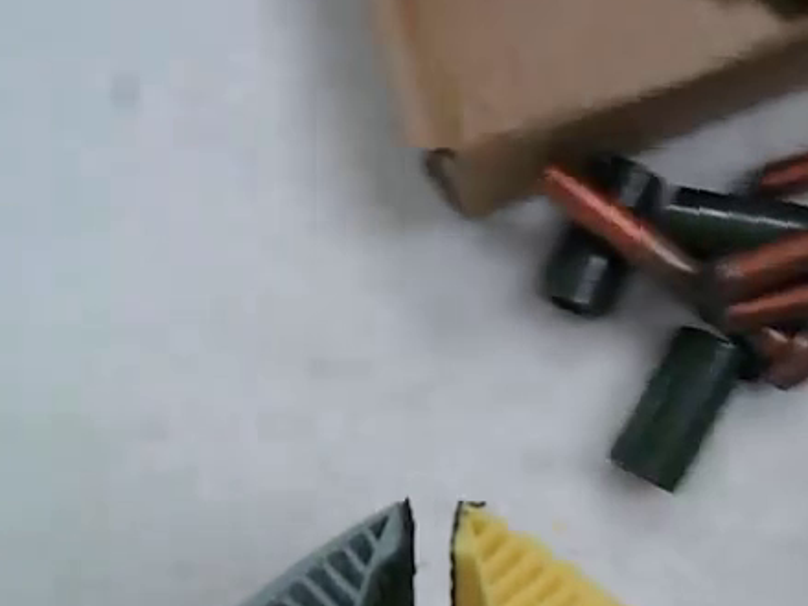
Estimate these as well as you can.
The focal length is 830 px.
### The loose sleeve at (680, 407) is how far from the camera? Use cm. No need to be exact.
Approximately 21 centimeters

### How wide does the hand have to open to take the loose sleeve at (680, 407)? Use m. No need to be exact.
Approximately 0.02 meters

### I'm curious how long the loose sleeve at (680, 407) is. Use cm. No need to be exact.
Approximately 4 centimeters

